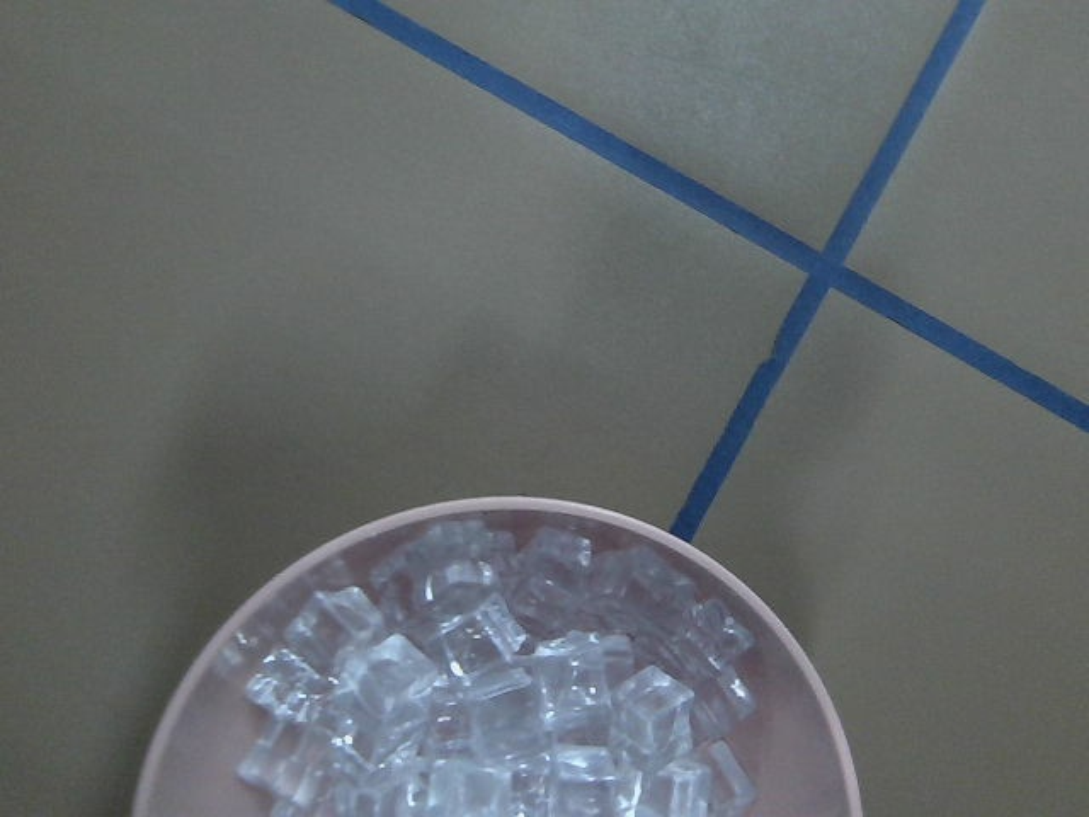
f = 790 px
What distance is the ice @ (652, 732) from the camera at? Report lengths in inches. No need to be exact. Maybe 10in.
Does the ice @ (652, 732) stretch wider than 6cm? No.
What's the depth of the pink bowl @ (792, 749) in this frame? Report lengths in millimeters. Roughly 249mm.
